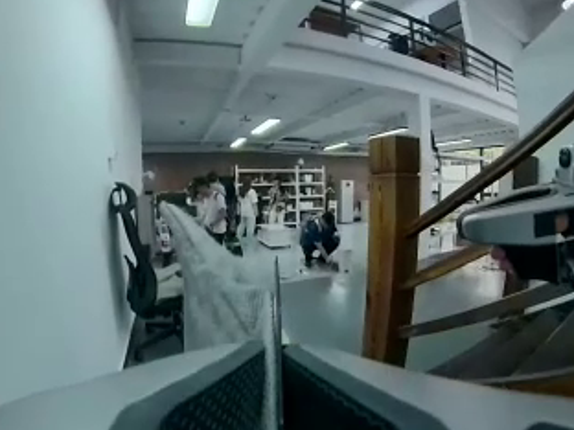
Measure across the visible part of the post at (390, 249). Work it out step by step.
True span ≈ 19.7 cm
Endpoints: (368, 249), (416, 251)
Span in pixels = √((416 − 368)² + (251 − 249)²) = 48 px
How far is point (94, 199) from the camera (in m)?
1.251
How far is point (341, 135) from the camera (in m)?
5.379
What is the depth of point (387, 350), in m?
1.090
